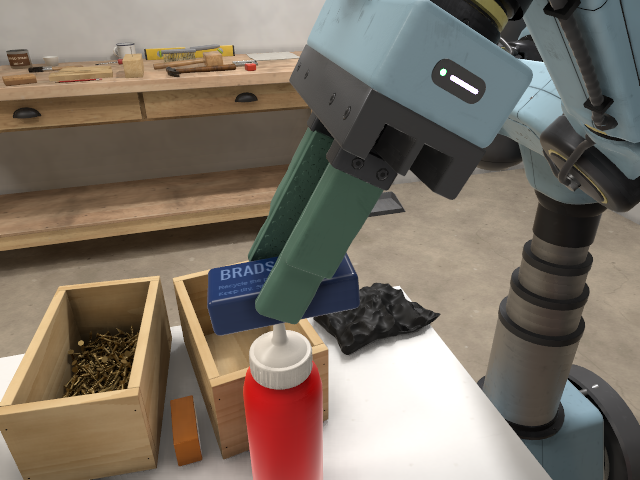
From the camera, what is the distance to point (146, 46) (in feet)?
8.09

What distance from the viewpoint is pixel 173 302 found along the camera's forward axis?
2.10 m

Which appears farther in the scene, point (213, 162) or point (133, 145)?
point (213, 162)

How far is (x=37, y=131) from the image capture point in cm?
250.1

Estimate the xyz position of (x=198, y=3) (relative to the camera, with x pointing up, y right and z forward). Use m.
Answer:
(1.203, -0.618, 2.443)

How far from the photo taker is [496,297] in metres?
2.11

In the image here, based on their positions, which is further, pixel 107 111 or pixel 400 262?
pixel 400 262

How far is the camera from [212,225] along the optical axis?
274.9 cm

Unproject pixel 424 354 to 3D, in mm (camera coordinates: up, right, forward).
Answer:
(-124, 114, 522)

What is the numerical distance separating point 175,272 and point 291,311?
87.25 inches

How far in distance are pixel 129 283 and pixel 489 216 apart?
2.62 metres

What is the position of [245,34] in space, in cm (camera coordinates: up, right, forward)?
(110.0, -39.9, 257.2)

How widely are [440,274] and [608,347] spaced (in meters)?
0.73

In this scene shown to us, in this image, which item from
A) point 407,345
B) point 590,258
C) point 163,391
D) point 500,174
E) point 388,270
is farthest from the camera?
point 500,174

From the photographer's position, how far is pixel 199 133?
2742 mm

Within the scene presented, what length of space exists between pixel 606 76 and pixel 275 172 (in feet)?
8.55

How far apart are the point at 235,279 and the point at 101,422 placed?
225 mm

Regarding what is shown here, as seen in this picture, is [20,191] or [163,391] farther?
[20,191]

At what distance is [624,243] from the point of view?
8.289 ft

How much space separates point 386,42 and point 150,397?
1.194 feet

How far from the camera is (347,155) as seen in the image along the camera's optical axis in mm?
174

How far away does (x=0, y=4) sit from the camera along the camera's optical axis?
2217mm

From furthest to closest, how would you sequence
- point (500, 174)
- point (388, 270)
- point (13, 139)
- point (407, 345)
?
point (500, 174) > point (13, 139) > point (388, 270) > point (407, 345)
